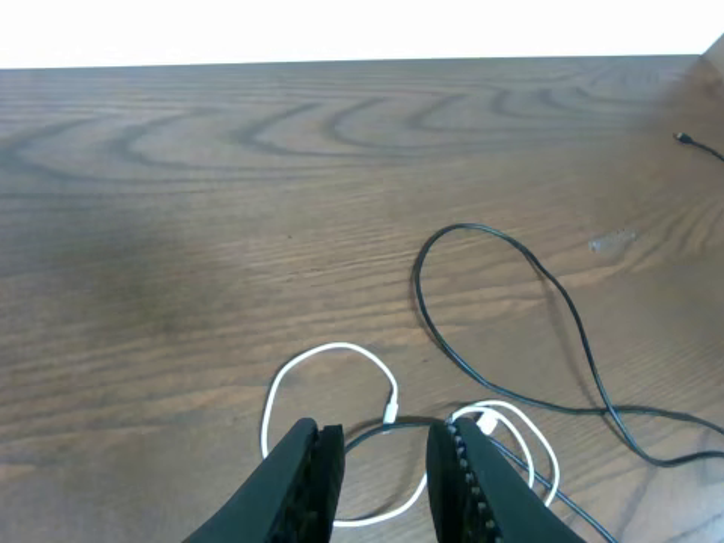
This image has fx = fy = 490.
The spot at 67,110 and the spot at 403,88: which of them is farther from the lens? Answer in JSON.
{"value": "spot at 403,88"}

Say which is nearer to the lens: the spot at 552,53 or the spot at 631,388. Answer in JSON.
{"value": "spot at 631,388"}

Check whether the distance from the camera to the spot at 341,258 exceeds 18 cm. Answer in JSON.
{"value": true}

